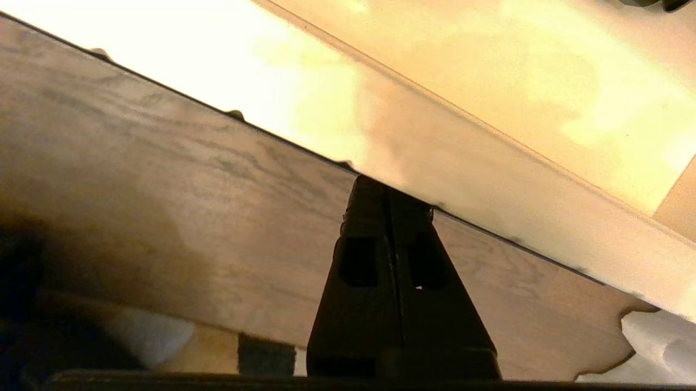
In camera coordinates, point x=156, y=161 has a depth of 0.445 meters.
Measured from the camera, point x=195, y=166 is 0.456 meters away.
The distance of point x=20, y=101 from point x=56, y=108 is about 0.035 meters.
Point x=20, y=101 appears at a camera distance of 0.398 meters.
